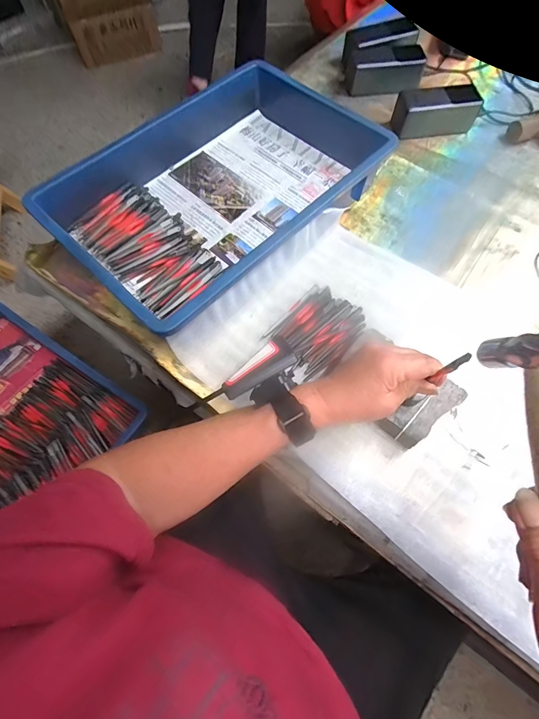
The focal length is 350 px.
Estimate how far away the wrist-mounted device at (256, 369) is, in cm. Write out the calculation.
Edges: (224, 394), (290, 347)
Physical size ≈ 7.1 cm
Size in the image = √((290 - 224)² + (394 - 347)²) = 81 px
Depth = focal length · physical size / size in the image = 350 · 7.1 / 81 = 30.7 cm
